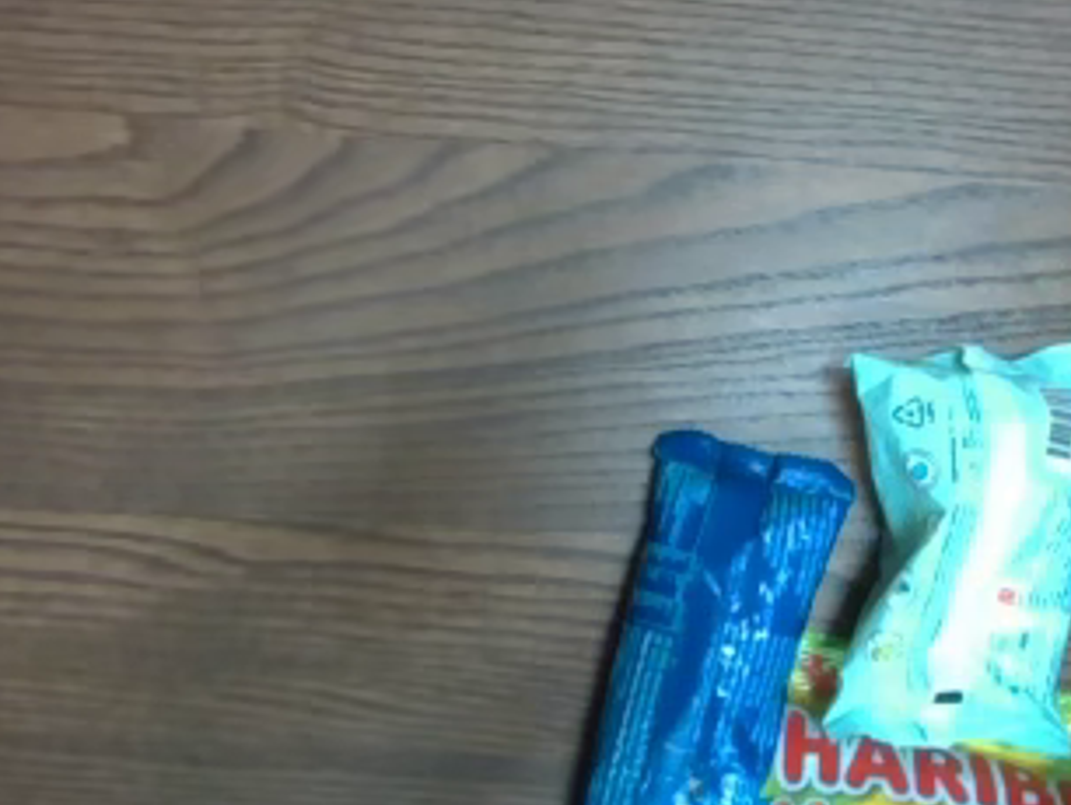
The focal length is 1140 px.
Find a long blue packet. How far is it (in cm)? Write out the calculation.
Location: (743, 519)
Opposite edges: (601, 730), (764, 771)
Span in pixels = √((764 - 601)² + (771 - 730)²) = 168 px
Real span ≈ 5.1 cm
Depth = focal length · real span / span in pixels = 1140 · 5.1 / 168 = 34.6 cm
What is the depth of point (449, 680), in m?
0.366
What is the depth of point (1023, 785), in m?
0.352
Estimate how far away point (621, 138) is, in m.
0.353
